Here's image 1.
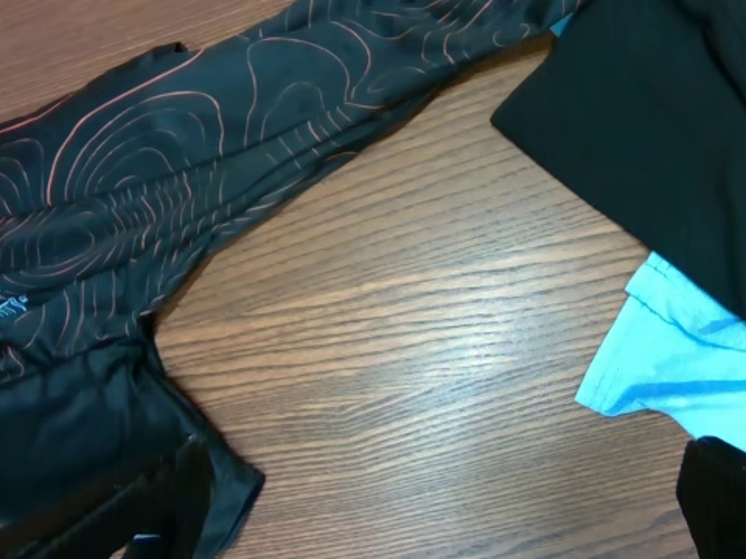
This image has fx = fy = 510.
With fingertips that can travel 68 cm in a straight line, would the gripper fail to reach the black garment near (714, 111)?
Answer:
Nope.
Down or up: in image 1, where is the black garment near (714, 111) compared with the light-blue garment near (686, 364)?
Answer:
up
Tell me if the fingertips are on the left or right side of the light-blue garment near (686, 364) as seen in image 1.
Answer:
left
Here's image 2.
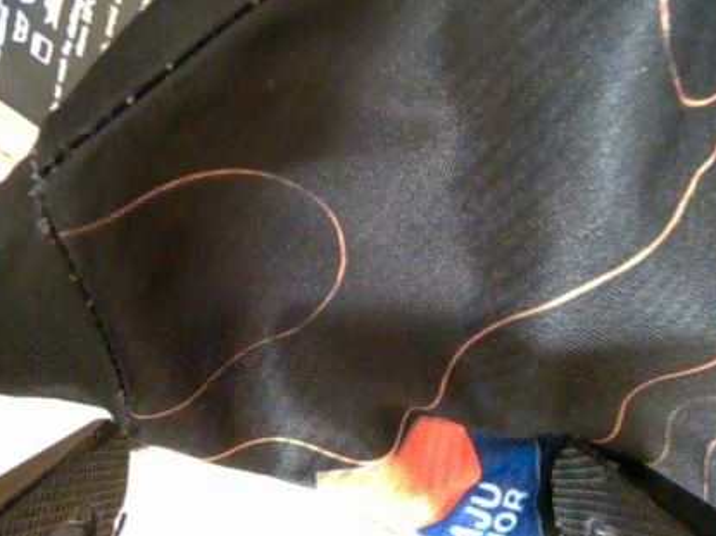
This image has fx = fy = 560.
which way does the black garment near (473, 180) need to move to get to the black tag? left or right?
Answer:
left
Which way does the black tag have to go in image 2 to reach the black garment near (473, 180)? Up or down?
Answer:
down
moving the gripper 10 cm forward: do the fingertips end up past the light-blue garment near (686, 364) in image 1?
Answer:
Nope.
